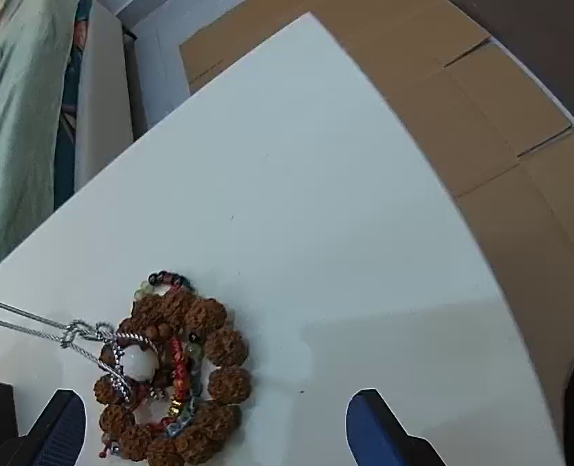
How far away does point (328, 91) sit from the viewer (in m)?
0.236

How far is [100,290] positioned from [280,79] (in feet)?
0.612

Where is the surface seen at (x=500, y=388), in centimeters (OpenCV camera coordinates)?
(8.1, 5.3, 13.4)

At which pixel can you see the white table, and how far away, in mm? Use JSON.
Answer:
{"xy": [308, 197], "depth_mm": 214}

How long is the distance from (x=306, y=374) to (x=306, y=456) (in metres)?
0.036

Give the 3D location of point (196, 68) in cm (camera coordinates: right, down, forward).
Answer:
(-24.5, -48.9, 116.2)

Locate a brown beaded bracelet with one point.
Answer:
(219, 355)

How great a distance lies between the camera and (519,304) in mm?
532

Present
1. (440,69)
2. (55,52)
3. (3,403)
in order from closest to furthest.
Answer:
(3,403) < (440,69) < (55,52)

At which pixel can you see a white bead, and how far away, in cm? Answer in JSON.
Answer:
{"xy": [139, 363], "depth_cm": 19.2}

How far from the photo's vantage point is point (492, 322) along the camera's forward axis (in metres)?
0.146

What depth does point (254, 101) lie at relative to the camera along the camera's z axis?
0.872 ft

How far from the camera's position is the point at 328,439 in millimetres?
159

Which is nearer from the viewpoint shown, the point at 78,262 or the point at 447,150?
the point at 78,262

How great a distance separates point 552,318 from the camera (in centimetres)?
49.9

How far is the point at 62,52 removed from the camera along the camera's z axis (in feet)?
2.878

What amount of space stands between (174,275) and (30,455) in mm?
163

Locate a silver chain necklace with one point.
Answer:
(18, 313)

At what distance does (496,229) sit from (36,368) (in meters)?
0.613

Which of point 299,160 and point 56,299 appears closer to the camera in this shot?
point 299,160

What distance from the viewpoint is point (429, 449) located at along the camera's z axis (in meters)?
0.087
